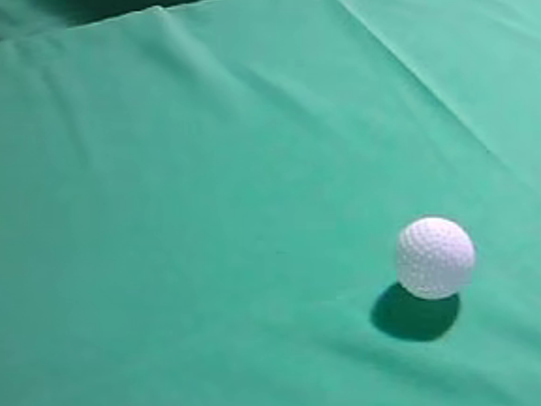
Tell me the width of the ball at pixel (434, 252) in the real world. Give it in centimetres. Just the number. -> 3.7
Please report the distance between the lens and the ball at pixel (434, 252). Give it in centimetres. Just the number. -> 43.9
